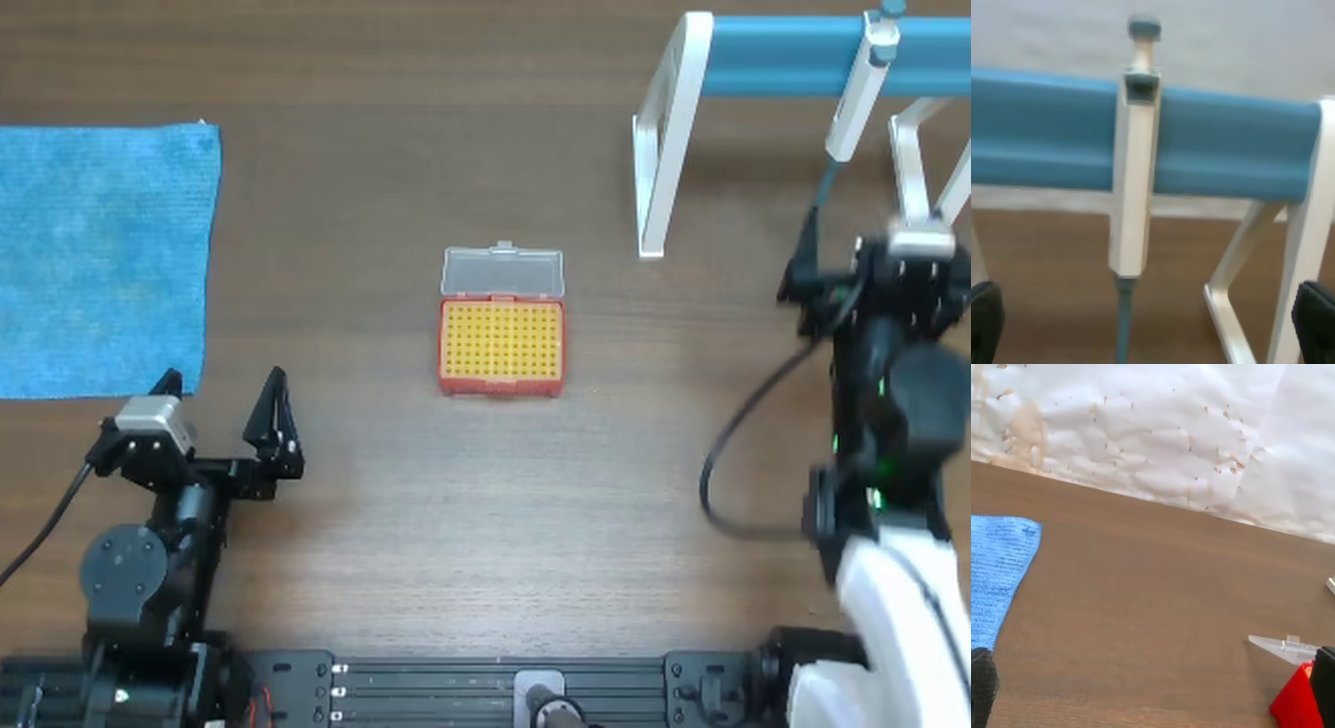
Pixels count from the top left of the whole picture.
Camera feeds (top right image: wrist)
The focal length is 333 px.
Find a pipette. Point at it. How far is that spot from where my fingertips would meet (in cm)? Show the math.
Where the fingertips would meet: at (1149, 286), depth ≈ 9.9 cm
Pipette: at (1134, 173), depth ≈ 21.3 cm
Forward = object depth - fingertip depth = 21.3 - 9.9 = 11.4 cm
Right of the fingertips ≈ -0.9 cm
Down from the fingertips ≈ -3.8 cm
Total distance = √(forward² + right² + down²) = √(11.4² + (-0.9)² + (-3.8)²) = 12.1 cm
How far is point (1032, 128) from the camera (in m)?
0.212
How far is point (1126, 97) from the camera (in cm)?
20.0
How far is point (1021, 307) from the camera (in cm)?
38.2
